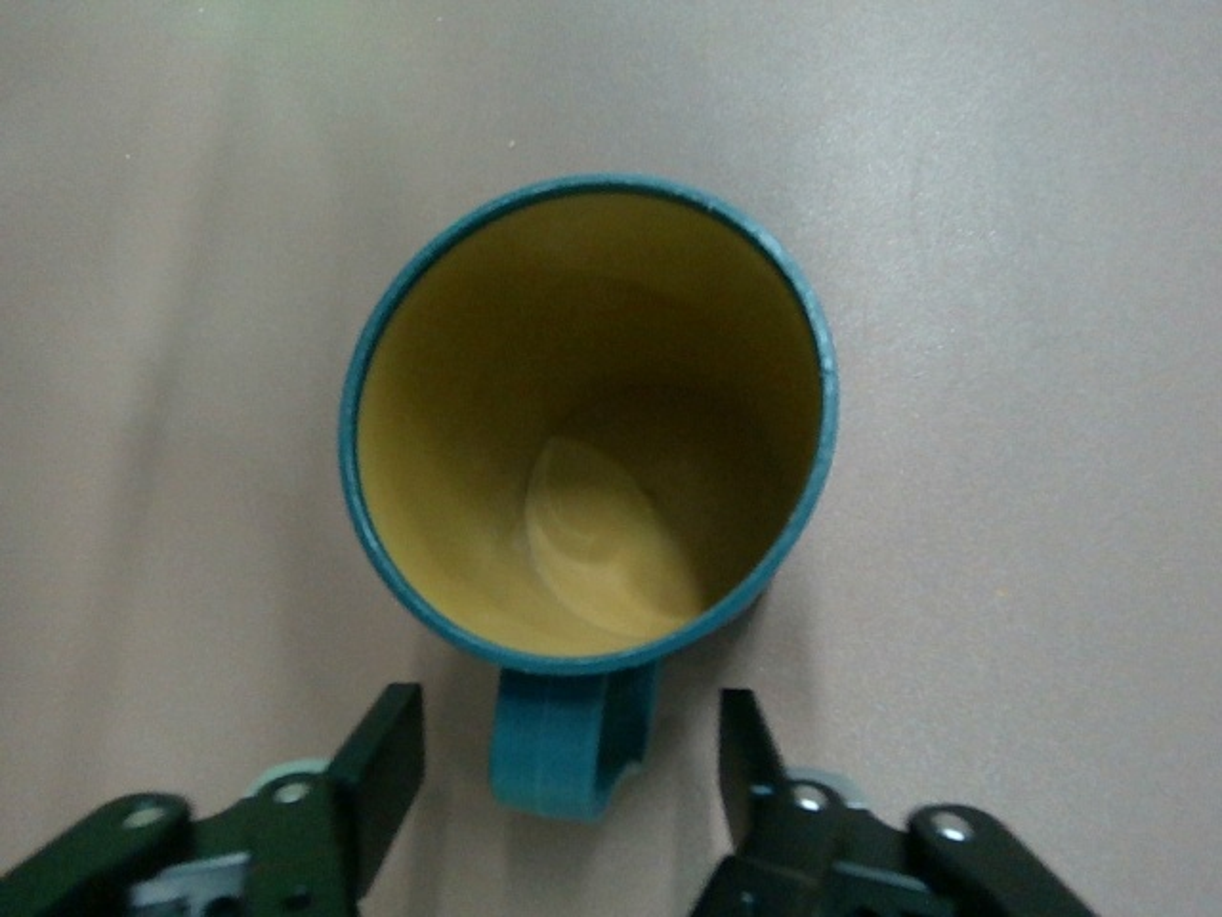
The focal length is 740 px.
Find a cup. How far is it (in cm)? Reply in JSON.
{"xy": [587, 415], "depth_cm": 21.8}
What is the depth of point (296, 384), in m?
0.239
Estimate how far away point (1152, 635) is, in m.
0.182
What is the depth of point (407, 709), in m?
0.146
